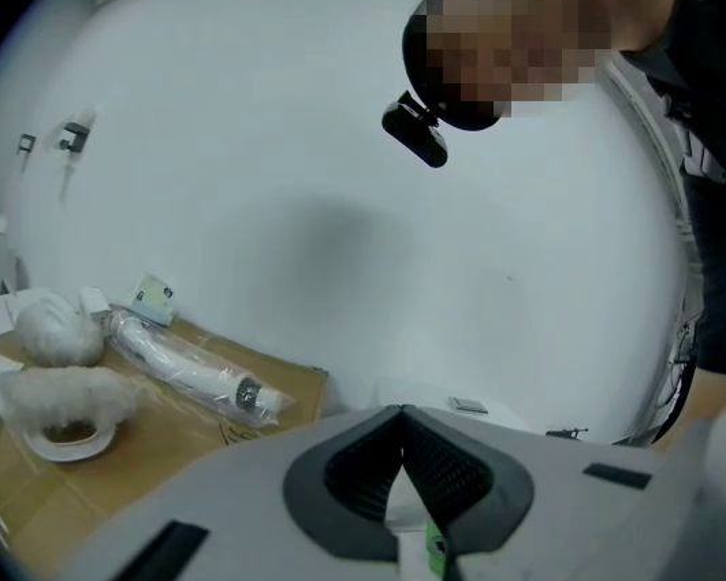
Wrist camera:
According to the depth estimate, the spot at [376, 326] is 47.6 cm from the camera.
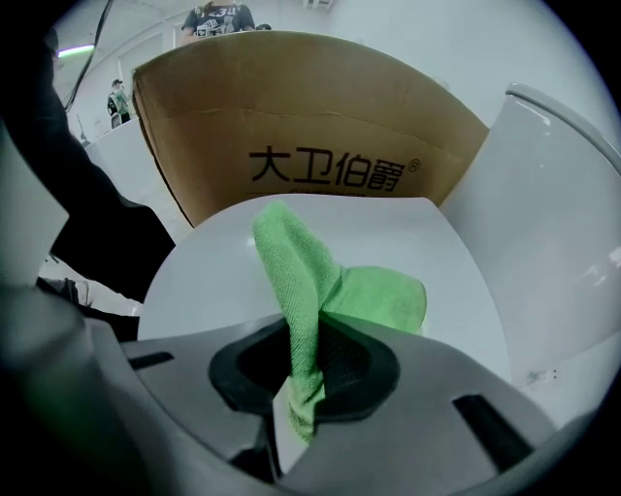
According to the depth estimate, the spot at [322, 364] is 9.2 cm from the camera.
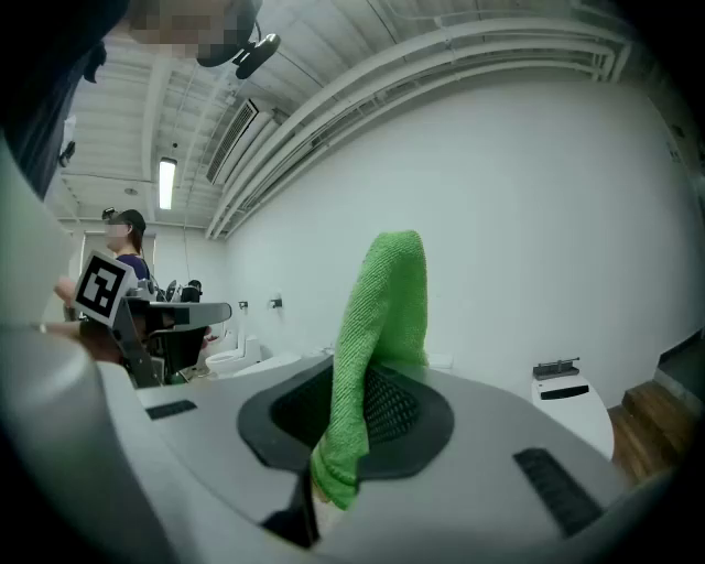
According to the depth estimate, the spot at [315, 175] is 161.9 cm from the camera.
